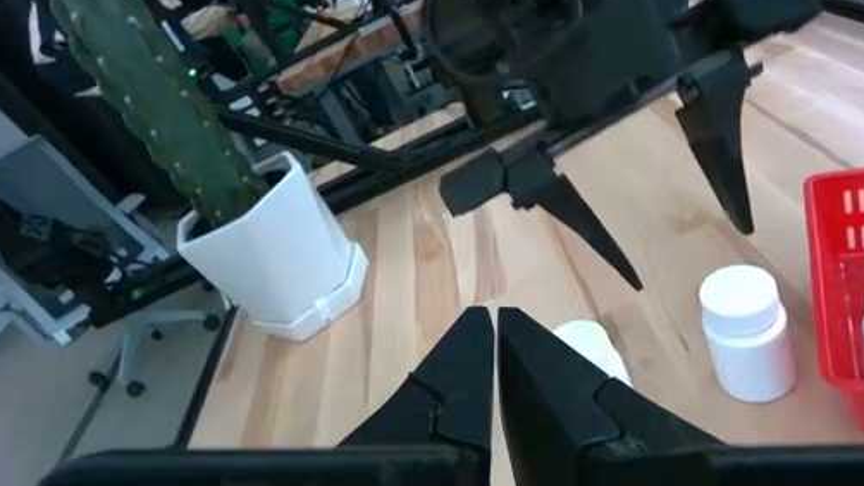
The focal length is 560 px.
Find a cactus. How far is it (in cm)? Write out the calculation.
Position in the image: (123, 52)
Endpoints: (113, 105), (177, 57)
Span in pixels = √((177 - 113)² + (105 - 57)²) = 80 px
Actual span ≈ 6.3 cm
Distance = focal length × actual span / span in pixels = 560 × 6.3 / 80 = 44.1 cm
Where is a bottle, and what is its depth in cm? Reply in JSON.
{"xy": [739, 293], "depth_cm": 27.8}
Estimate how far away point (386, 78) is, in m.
1.751
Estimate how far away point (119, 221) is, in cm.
221.7
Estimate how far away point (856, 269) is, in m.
0.335
